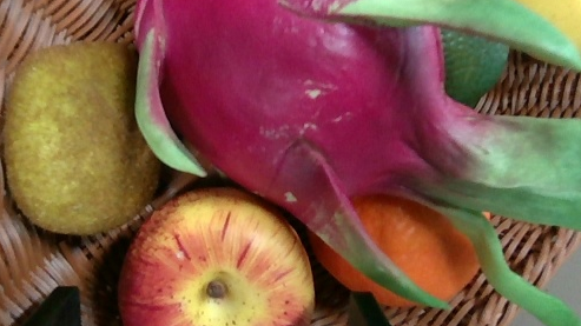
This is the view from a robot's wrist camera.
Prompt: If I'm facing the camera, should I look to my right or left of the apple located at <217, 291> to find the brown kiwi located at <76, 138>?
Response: Right

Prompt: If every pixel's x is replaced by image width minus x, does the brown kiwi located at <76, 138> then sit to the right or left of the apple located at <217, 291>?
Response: Right

